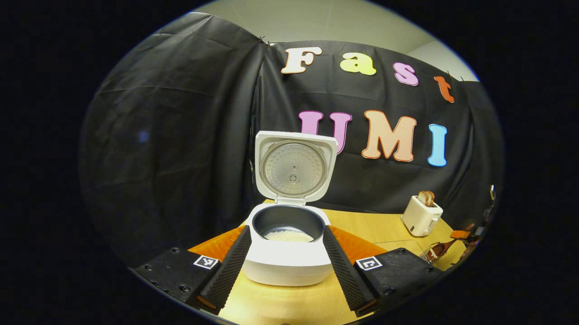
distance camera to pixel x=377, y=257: 2.4 inches
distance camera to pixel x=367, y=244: 3.4 inches
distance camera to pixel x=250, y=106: 30.9 inches
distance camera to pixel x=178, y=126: 17.3 inches
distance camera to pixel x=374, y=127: 25.9 inches
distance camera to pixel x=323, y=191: 17.4 inches
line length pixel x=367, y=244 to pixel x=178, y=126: 26.3 inches
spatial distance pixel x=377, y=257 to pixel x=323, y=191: 15.1 inches
